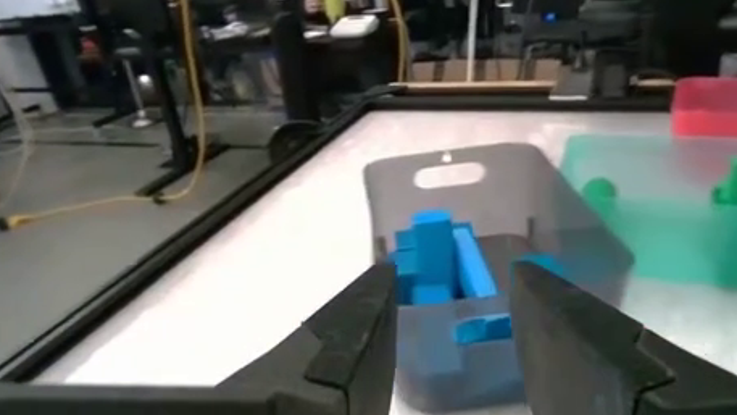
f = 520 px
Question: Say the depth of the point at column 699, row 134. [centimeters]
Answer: ~47.7 centimeters.

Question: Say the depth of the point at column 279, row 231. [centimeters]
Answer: ~51.7 centimeters.

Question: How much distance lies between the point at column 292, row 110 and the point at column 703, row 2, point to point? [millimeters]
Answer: ~1747 millimeters.

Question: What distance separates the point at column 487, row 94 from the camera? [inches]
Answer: ~32.7 inches.

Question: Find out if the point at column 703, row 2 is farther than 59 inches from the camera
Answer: Nope.

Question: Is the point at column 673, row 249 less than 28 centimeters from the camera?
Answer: Nope.

